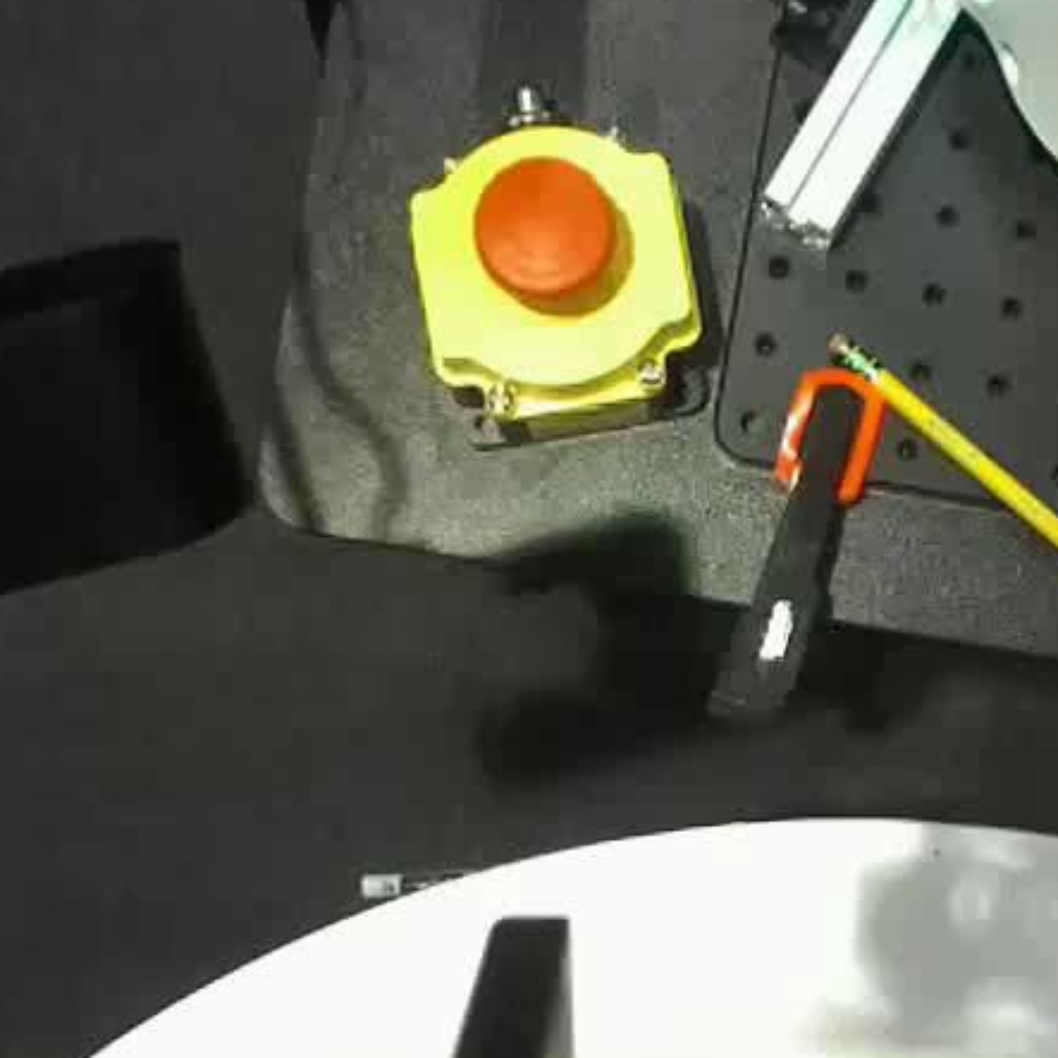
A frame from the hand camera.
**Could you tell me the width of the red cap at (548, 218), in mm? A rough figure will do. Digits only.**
41

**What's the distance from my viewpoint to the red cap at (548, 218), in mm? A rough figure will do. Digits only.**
534

